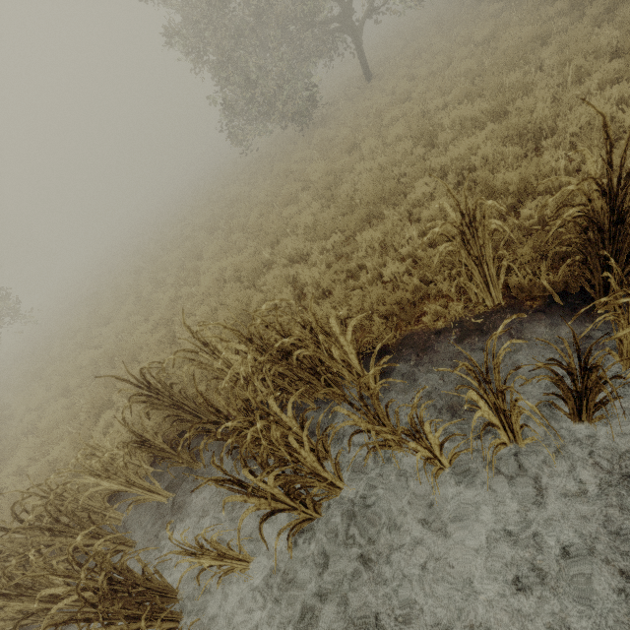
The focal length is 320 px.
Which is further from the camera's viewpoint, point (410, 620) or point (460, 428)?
point (460, 428)

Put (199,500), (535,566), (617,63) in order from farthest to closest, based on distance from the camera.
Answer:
(617,63) > (199,500) > (535,566)

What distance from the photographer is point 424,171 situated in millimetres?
6820

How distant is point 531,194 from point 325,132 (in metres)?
11.9

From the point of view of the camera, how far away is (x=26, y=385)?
1415 centimetres

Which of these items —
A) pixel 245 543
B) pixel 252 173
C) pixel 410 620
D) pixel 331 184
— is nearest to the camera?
pixel 410 620

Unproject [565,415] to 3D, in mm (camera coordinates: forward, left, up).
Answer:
(3020, -2401, -967)

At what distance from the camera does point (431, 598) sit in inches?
107

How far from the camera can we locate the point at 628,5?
688 cm

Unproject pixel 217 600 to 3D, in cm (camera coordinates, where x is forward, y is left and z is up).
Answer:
(368, 114, -334)

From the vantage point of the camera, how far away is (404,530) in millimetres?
3143

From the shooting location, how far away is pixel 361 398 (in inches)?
116

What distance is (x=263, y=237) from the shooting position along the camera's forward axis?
9648 millimetres

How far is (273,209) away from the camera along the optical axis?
11.8 metres

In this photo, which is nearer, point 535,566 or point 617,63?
point 535,566

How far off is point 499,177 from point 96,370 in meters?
12.2

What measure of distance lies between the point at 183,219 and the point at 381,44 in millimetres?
21207

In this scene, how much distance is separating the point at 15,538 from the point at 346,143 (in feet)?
40.6

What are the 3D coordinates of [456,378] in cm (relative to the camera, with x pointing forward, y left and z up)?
(381, -171, -77)

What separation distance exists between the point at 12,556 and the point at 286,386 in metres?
4.73

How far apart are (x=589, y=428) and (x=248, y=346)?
11.1 feet

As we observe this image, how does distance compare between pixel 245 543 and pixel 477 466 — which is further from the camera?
pixel 245 543

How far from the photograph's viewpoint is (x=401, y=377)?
13.9 ft
